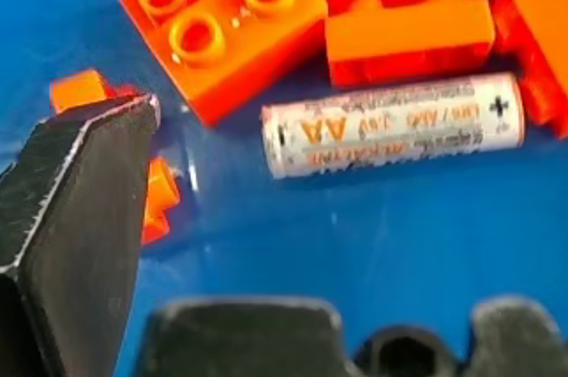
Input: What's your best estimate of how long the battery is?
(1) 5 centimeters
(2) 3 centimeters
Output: 1
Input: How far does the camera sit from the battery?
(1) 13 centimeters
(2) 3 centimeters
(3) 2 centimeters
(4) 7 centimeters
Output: 1
